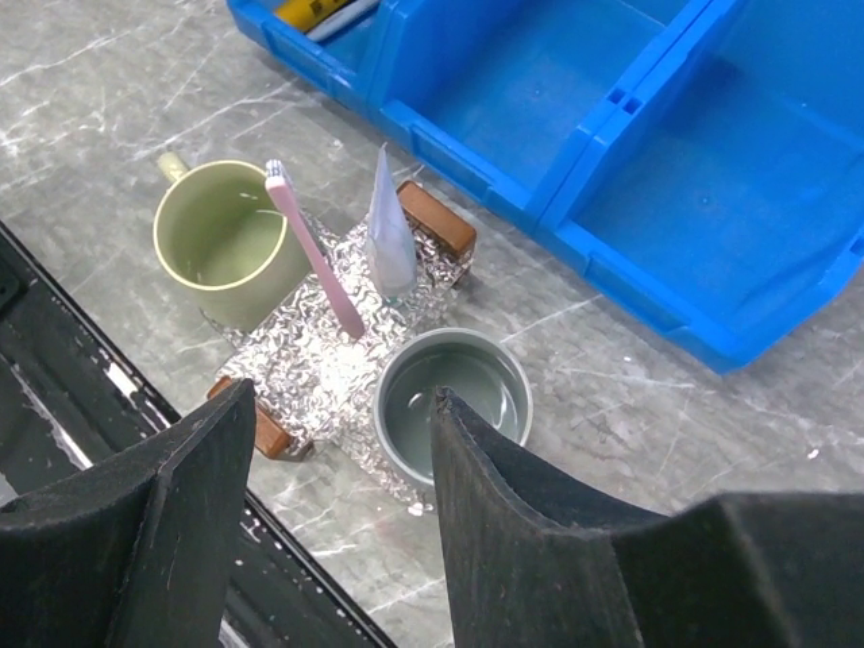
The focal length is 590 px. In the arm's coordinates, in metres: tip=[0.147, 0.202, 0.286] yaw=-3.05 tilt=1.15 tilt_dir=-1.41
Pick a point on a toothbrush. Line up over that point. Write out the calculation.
Toothbrush: at (277, 185)
Where the gripper would land: (413, 455)
Offset right in the picture: about -0.046 m
Offset up in the picture: about 0.109 m
Picture right, in the arm's axes = (cos(yaw), sin(yaw)) = (cos(-3.05), sin(-3.05)) = (-0.996, -0.091)
Picture up, in the arm's axes = (-sin(yaw), cos(yaw)) = (0.091, -0.996)
Move = offset right * picture right + offset up * picture up = -0.046 * (-0.996, -0.091) + 0.109 * (0.091, -0.996) = (0.056, -0.104) m
Target = tip + move = (0.147, 0.202) + (0.056, -0.104) = (0.203, 0.098) m
Length of the move = sqrt(0.056^2 + (-0.104)^2) = 0.118 m
Lined up already (within 0.02 m)? 0.118 >= 0.02, so no
